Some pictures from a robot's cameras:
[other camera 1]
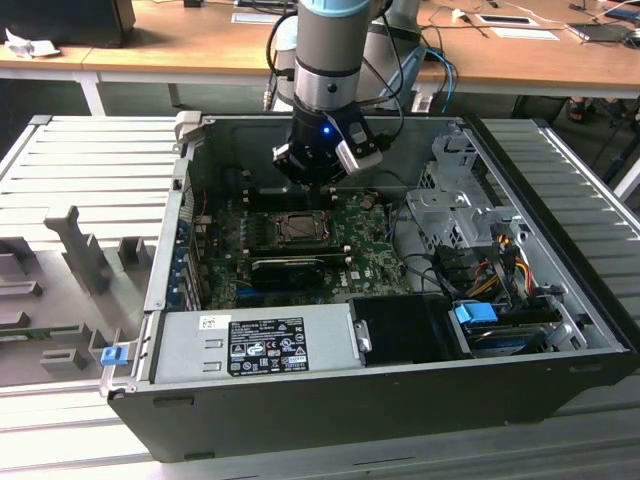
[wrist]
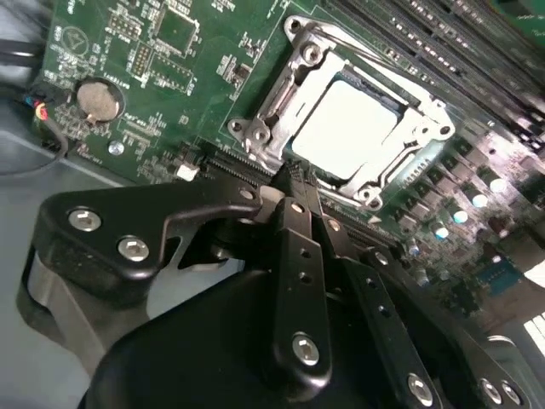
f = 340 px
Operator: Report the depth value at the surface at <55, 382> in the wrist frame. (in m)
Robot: 0.113 m.
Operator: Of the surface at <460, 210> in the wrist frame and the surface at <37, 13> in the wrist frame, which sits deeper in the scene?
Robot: The surface at <460, 210> in the wrist frame.
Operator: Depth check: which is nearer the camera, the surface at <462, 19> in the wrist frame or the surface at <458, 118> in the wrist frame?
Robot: The surface at <462, 19> in the wrist frame.
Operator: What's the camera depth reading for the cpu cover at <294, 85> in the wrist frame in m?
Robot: 0.160 m.
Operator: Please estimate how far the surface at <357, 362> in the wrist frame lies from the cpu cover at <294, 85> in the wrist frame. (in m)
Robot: 0.126 m.
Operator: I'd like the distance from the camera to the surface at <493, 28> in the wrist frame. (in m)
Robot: 0.147 m.
